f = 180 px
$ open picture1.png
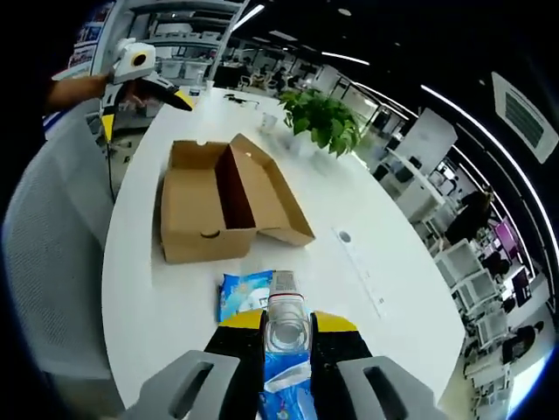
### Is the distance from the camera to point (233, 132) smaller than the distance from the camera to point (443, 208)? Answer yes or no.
Yes

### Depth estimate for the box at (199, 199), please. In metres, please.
0.39 m

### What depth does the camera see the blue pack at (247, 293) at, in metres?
0.27 m

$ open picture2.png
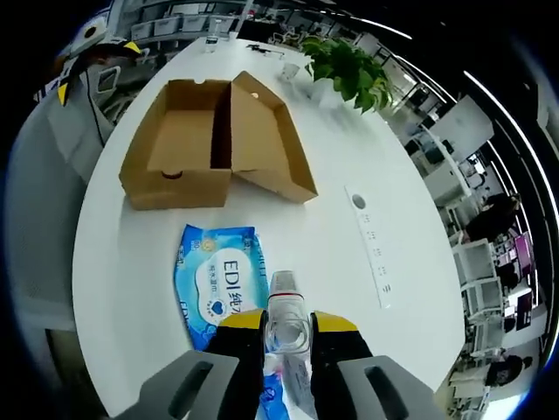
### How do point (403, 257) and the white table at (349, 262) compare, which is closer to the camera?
The white table at (349, 262)

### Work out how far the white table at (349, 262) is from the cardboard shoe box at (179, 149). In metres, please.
0.40 m

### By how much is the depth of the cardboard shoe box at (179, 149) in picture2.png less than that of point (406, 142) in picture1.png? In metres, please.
4.03 m

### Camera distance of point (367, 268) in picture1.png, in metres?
0.47 m

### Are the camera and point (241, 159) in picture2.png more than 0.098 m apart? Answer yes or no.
Yes

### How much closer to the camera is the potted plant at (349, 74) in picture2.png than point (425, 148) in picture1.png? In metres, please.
3.50 m

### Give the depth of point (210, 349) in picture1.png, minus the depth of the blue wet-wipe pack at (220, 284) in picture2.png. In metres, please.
-0.15 m

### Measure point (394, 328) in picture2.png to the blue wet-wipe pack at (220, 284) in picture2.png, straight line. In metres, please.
0.37 m

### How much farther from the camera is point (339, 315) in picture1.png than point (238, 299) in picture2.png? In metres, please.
0.14 m

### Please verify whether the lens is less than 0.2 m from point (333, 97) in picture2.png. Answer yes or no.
No

